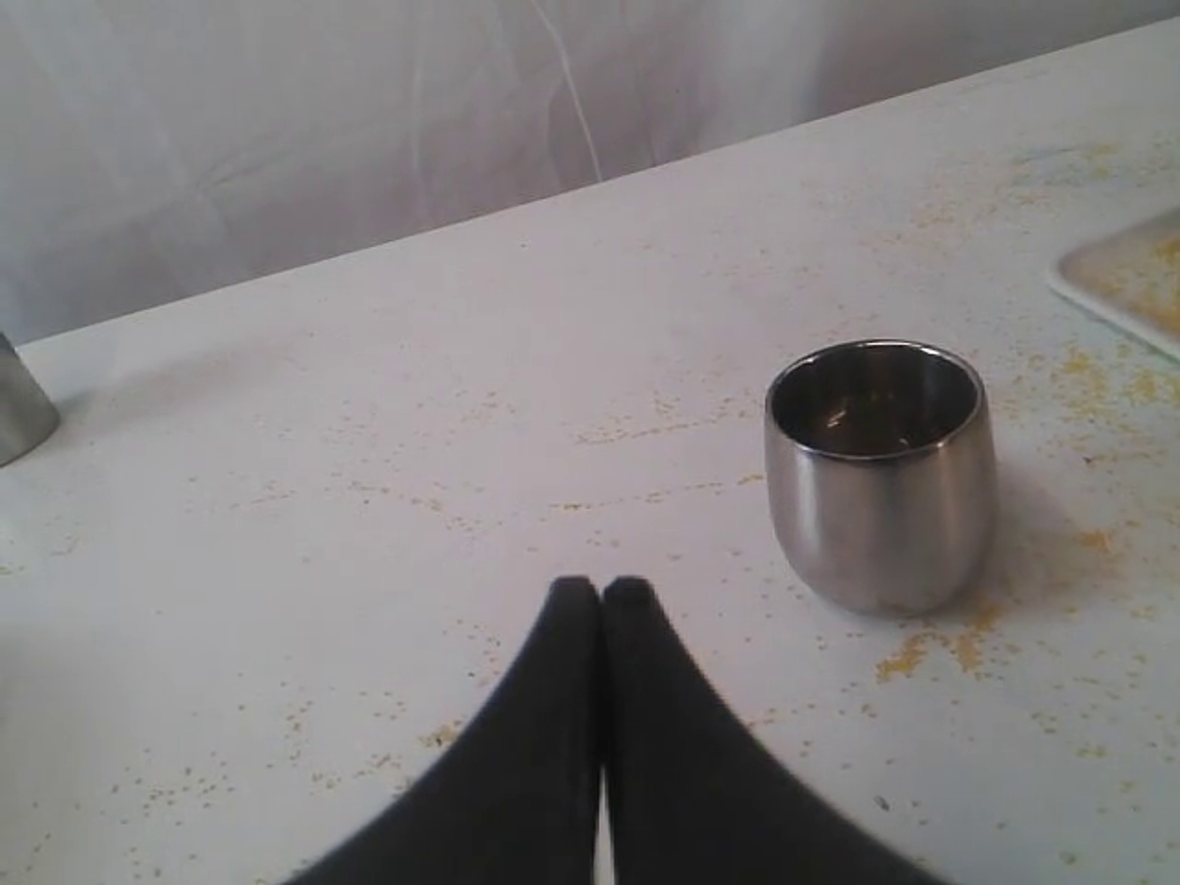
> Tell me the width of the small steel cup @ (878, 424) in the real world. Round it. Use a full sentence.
The real width of the small steel cup @ (878, 424) is roughly 7 cm.
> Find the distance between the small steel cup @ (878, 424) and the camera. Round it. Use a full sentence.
The picture puts the small steel cup @ (878, 424) at a depth of 32 cm.
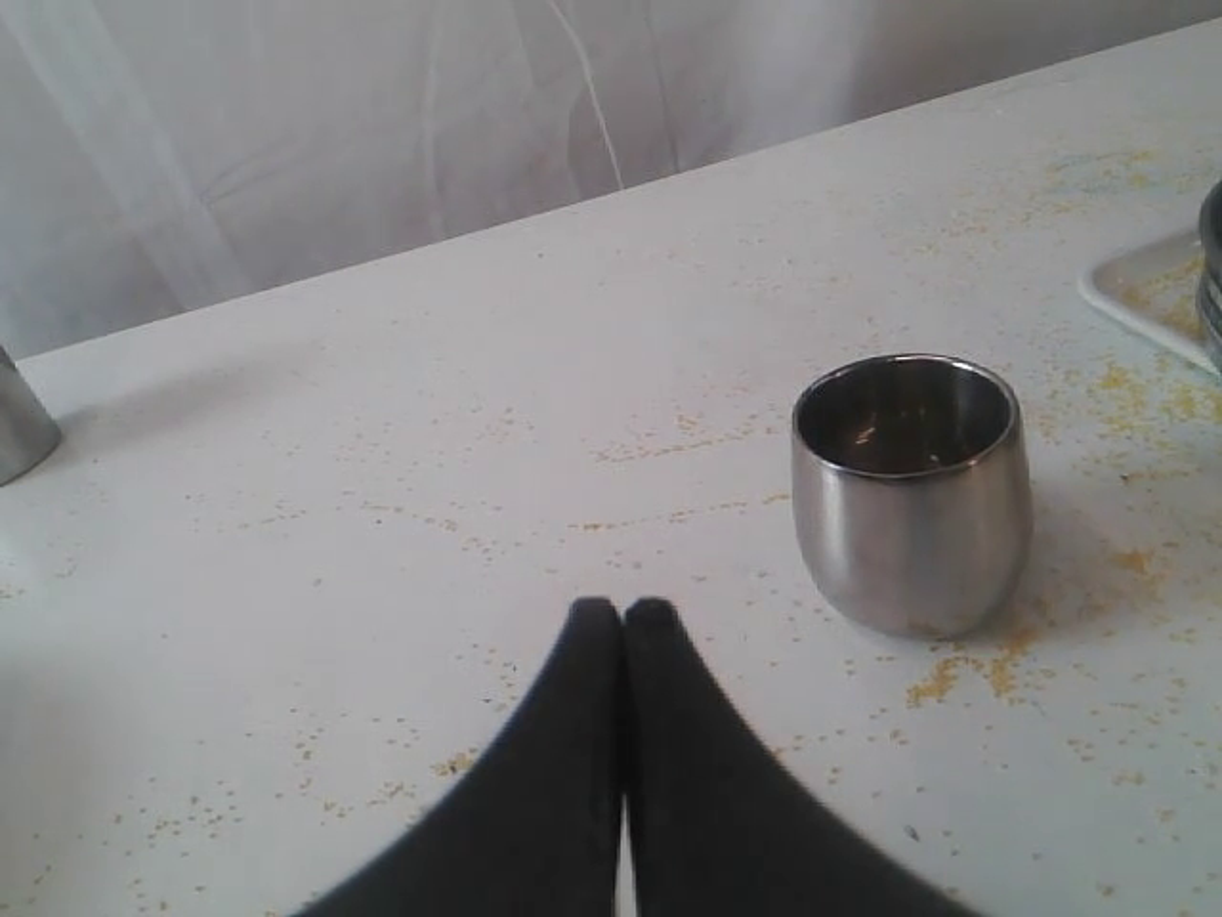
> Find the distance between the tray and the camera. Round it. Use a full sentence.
The picture puts the tray at a depth of 45 cm.
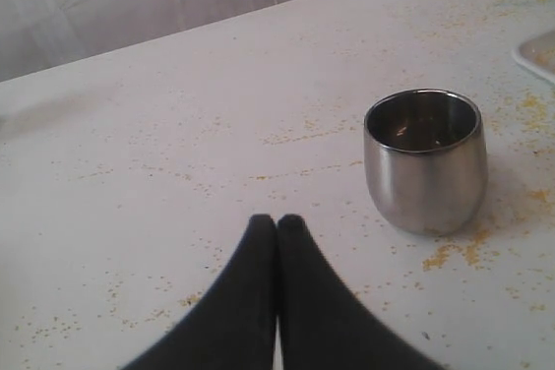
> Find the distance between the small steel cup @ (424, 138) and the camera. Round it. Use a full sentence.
The picture puts the small steel cup @ (424, 138) at a depth of 33 cm.
